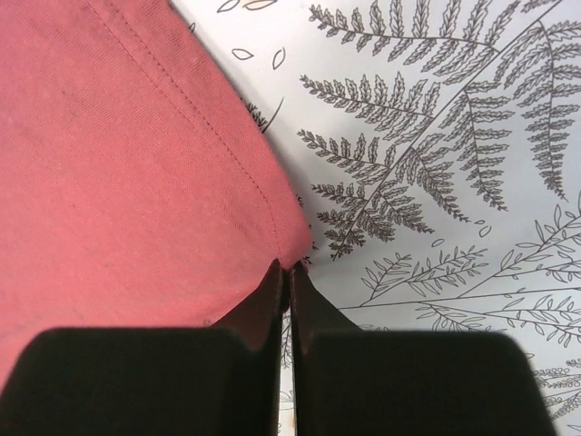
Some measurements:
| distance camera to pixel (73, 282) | 7.0 in |
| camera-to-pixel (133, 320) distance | 7.2 in |
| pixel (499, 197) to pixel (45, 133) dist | 6.8 in |
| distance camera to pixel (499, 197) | 4.9 in |
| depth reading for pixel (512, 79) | 4.2 in |
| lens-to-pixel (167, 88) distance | 4.9 in |
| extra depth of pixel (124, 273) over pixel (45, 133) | 1.1 in |
